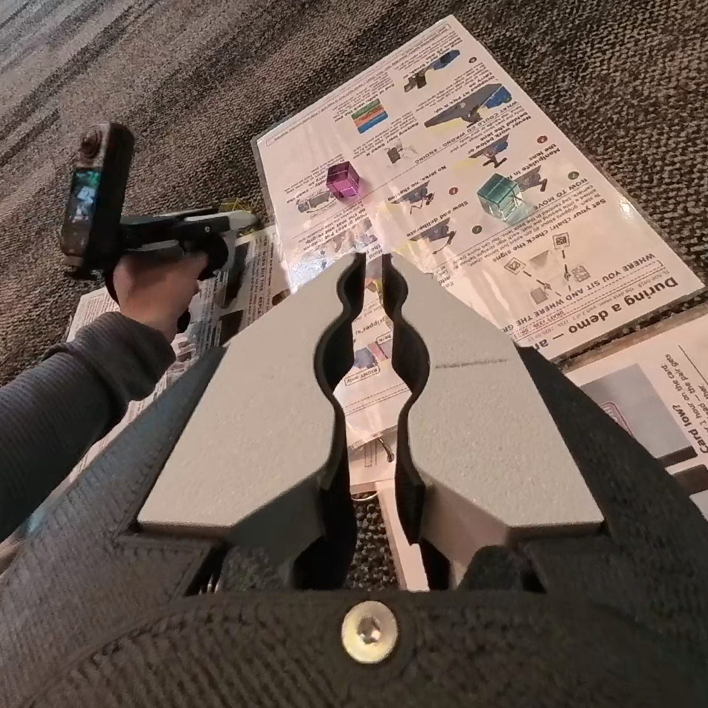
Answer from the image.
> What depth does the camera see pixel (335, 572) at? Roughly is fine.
35 cm
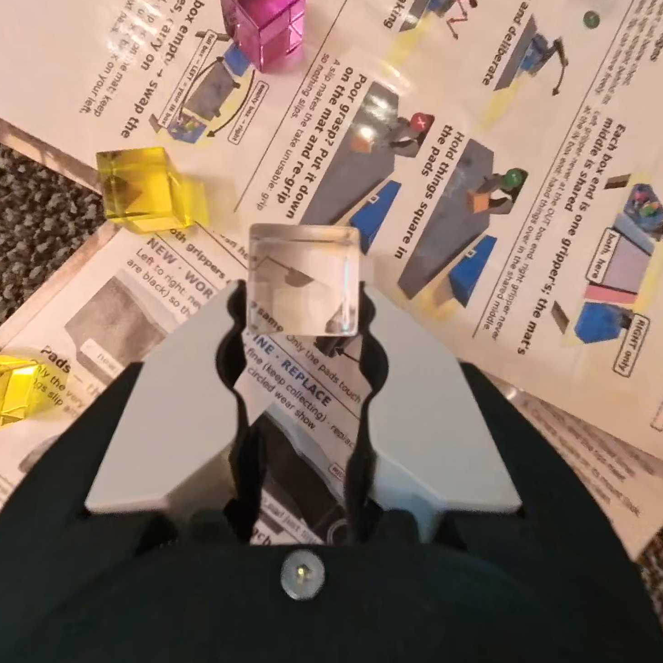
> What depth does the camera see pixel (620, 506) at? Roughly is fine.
19 cm
